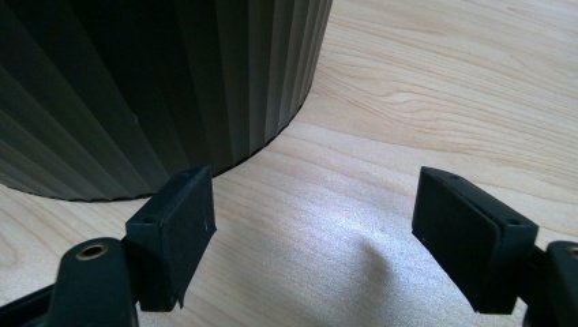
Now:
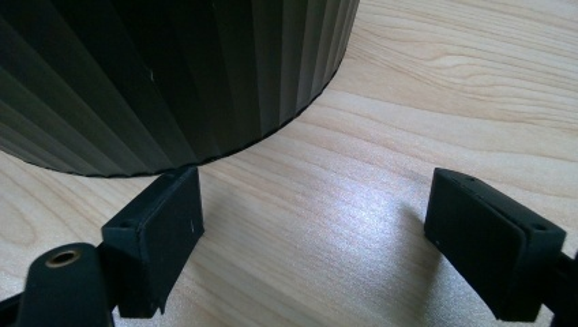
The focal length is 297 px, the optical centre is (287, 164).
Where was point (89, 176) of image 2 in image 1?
[71, 200]
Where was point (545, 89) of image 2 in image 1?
[479, 123]
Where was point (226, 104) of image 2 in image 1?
[201, 139]
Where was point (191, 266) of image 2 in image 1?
hidden
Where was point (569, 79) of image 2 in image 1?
[497, 116]
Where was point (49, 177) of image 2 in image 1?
[32, 202]
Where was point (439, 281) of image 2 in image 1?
[385, 292]
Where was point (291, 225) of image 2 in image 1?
[258, 244]
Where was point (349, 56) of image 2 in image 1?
[314, 91]
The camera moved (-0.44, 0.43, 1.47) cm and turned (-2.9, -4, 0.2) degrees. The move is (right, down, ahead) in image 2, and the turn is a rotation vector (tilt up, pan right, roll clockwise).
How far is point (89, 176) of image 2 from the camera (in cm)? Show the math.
Same point in image 1: (71, 200)
Lens distortion: small
Without the rotation = (71, 200) rotated by (2.9, 4, -0.2) degrees = (102, 184)
Shift in x = 102 - 89 = 13 px
Pixels from centre = 102 - 287 = -185 px
Depth = (focal length * move right - pixels from centre * move ahead) / shift = (297 * (-0.44) - (-185) * 1.47) / 13 = (-130.68 - (-271.95)) / 13 = 141.27 / 13 = 10.9 cm
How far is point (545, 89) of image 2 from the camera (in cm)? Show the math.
Same point in image 1: (479, 123)
Lens distortion: small
Without the rotation = (479, 123) rotated by (2.9, 4, -0.2) degrees = (512, 104)
Shift in x = 512 - 545 = -33 px
Pixels from centre = 512 - 287 = 225 px
Depth = (focal length * move right - pixels from centre * move ahead) / shift = (297 * (-0.44) - 225 * 1.47) / (-33) = (-130.68 - 330.75) / (-33) = -461.43 / (-33) = 14.0 cm
